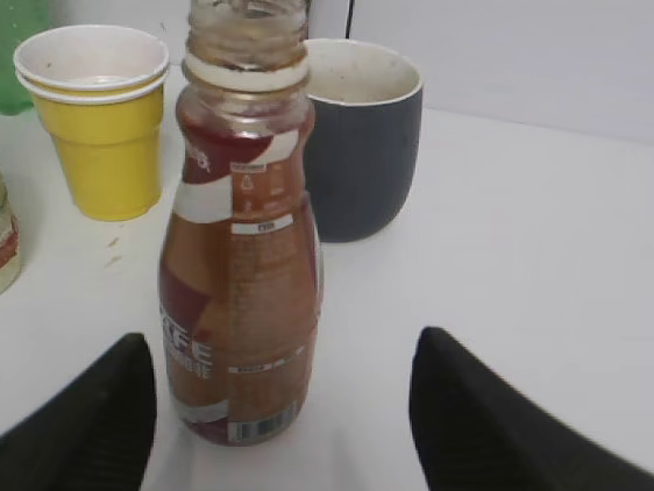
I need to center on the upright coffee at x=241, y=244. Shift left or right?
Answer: Hmm, left.
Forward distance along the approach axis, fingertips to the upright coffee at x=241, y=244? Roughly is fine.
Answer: Close to 4 cm.
